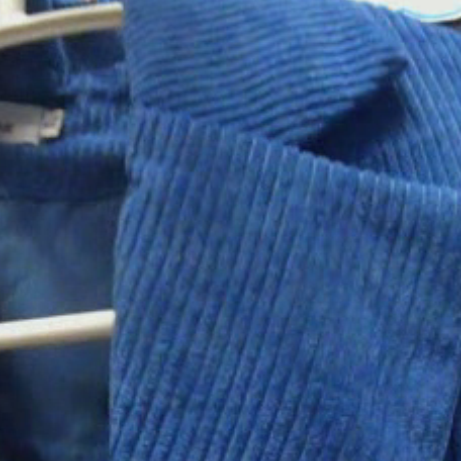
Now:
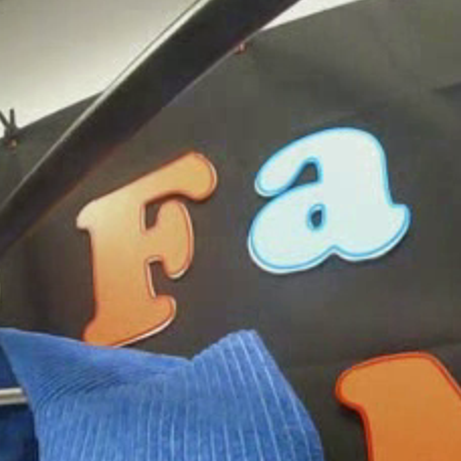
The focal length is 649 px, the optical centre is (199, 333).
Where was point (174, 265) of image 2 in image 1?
hidden
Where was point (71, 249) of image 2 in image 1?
hidden
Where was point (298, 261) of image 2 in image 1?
hidden
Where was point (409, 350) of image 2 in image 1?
out of view
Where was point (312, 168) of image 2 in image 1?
out of view
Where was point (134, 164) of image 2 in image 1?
out of view
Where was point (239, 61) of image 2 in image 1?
out of view
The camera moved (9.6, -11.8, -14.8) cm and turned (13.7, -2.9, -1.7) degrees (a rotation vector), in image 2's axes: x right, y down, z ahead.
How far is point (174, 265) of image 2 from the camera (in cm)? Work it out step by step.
In image 1: hidden, so can't triangulate
Depth by eye: about 98.9 cm
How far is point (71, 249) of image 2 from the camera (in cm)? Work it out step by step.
In image 1: hidden, so can't triangulate
Depth by eye: about 114.6 cm
